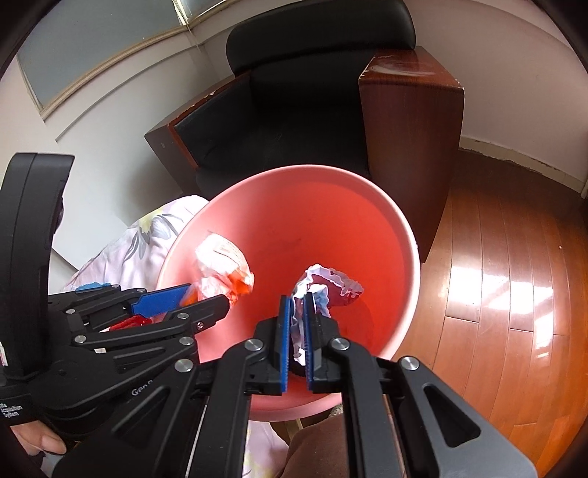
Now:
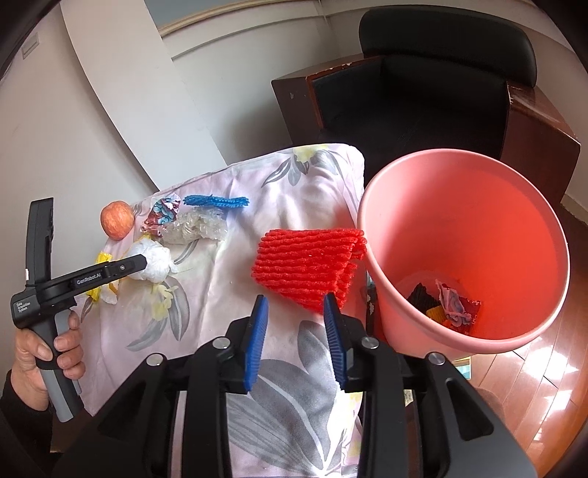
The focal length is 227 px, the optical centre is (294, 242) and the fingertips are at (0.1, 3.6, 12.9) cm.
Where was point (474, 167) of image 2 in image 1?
[291, 182]
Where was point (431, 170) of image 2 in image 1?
[242, 205]
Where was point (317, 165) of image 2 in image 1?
[153, 234]
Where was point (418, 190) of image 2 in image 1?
[240, 228]
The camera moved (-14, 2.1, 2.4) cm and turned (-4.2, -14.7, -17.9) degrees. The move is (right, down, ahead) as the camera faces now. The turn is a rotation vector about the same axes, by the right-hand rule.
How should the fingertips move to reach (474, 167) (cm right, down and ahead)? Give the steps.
Same point in image 1: (291, 182)
Lens distortion: too large to triangulate
Depth: about 19.6 cm
Right of the camera: about 21.6 cm
Down from the camera: about -9.0 cm
From the fingertips = (right, down, depth) - fingertips = (21.6, -9.0, 19.6) - (0.1, 3.6, 12.9) = (21.5, -12.6, 6.7) cm
Is that point where the fingertips would close? no
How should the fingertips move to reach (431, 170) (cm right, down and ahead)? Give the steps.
Same point in image 1: (242, 205)
Lens distortion: too large to triangulate
Depth: about 22.4 cm
Right of the camera: about 16.2 cm
Down from the camera: about -8.6 cm
From the fingertips = (right, down, depth) - fingertips = (16.2, -8.6, 22.4) - (0.1, 3.6, 12.9) = (16.1, -12.2, 9.5) cm
Is that point where the fingertips would close? no
